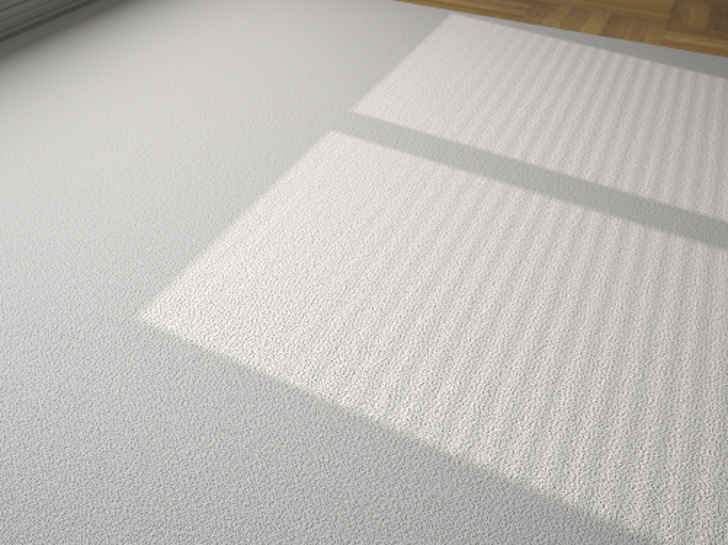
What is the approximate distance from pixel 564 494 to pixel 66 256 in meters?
1.08

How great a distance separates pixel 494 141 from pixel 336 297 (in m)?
1.12

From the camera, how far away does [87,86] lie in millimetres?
3449

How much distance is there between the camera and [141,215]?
8.85 ft

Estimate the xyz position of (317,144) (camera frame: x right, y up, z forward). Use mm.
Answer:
(-118, 323, 3244)

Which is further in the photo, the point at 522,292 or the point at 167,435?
the point at 522,292

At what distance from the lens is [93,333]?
2210mm

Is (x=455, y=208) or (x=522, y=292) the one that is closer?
(x=522, y=292)

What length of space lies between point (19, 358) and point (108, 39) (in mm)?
1990

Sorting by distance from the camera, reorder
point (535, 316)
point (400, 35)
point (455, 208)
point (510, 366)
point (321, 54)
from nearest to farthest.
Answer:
point (510, 366)
point (535, 316)
point (455, 208)
point (321, 54)
point (400, 35)

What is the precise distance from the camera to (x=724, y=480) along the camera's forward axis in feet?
6.74

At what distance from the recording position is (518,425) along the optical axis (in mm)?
2121

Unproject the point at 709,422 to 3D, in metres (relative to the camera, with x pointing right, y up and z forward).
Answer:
(0.58, -0.25, 2.22)

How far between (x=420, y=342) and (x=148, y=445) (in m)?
0.61

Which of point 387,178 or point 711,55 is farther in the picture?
point 711,55

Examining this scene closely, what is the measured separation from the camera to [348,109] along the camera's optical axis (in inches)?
139

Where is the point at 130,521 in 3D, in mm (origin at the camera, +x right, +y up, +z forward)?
(-322, -342, 1747)

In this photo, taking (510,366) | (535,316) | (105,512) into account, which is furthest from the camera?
(535,316)

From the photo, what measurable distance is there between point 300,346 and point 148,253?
0.45 m

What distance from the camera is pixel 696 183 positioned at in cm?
332

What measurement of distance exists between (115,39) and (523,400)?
7.19 ft

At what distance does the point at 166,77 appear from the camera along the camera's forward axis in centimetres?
360

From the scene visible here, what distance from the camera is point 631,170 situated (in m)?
3.35
